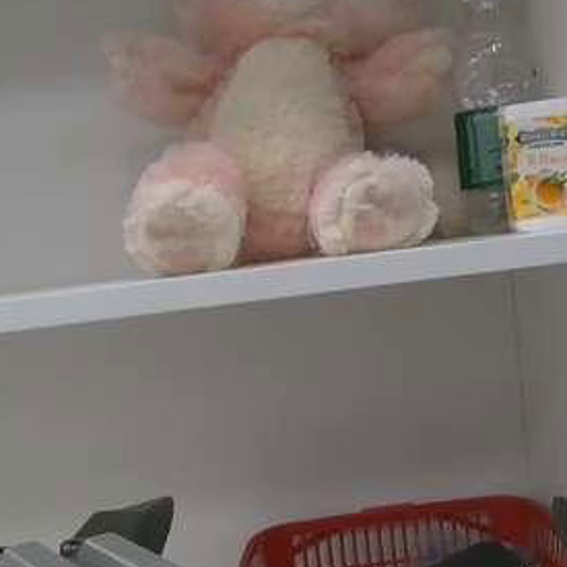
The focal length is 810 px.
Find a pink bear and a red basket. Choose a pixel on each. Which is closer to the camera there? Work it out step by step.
Pink bear: pixel (312, 52), depth ≈ 56.4 cm
Red basket: pixel (376, 543), depth ≈ 71.0 cm
Comparison: 56.4 < 71.0
Closer to the camera: pink bear
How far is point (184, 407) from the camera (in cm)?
70.0
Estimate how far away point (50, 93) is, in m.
0.668
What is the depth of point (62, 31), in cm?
66.3
